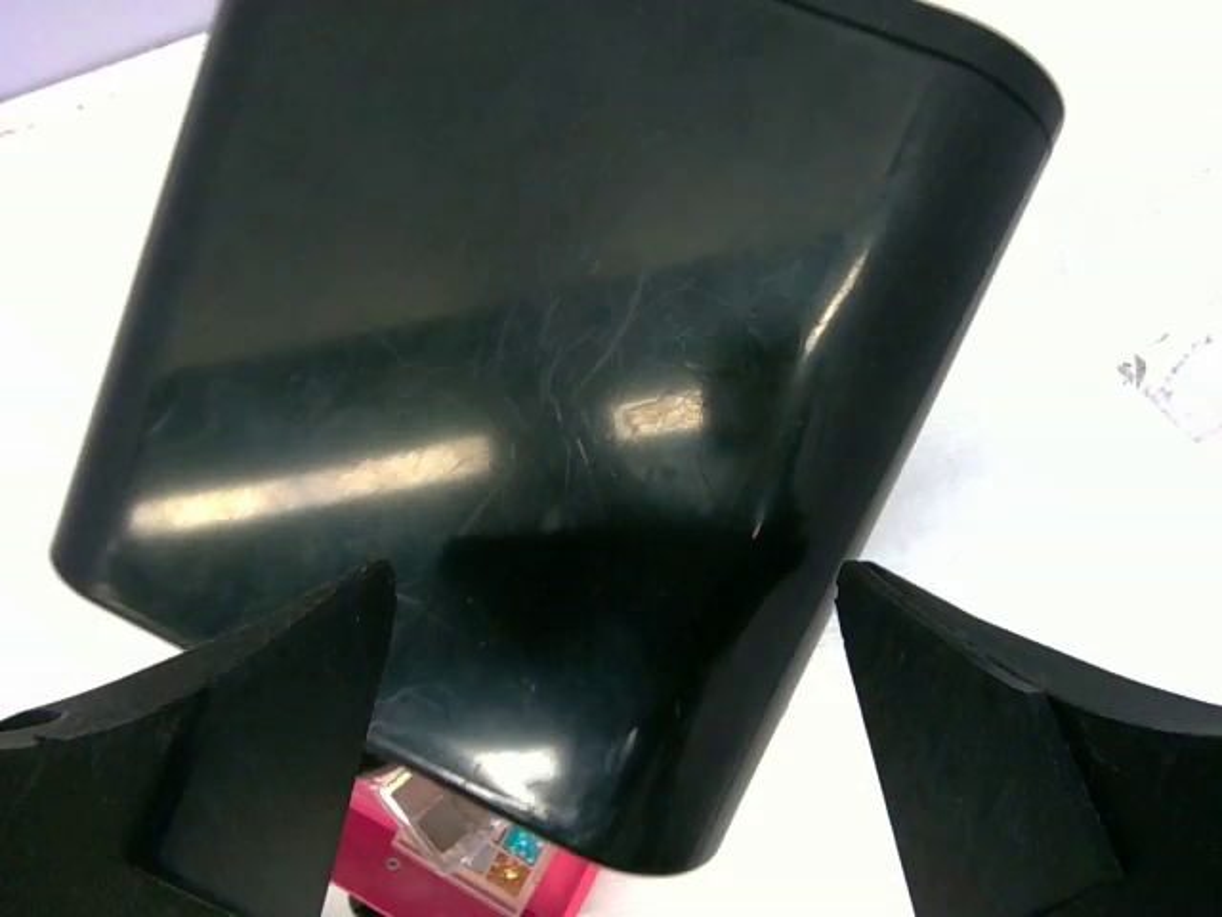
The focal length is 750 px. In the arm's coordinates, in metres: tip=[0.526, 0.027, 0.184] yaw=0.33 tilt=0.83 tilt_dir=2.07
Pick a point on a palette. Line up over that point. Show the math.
Palette: pixel (457, 830)
Spot straight below the gripper: (621, 571)
Gap right in the picture ≈ -0.100 m
Gap up in the picture ≈ -0.142 m
Picture right, in the arm's axes = (cos(yaw), sin(yaw)) = (cos(0.33), sin(0.33)) = (0.946, 0.324)
Picture up, in the arm's axes = (-sin(yaw), cos(yaw)) = (-0.324, 0.946)
Move = gap right * picture right + gap up * picture up = -0.100 * (0.946, 0.324) + (-0.142) * (-0.324, 0.946) = (-0.049, -0.167) m
Target = tip + move = (0.526, 0.027) + (-0.049, -0.167) = (0.477, -0.140) m
Length of the move = sqrt((-0.049)^2 + (-0.167)^2) = 0.174 m
Lined up already (within 0.02 m)? 0.174 >= 0.02, so no
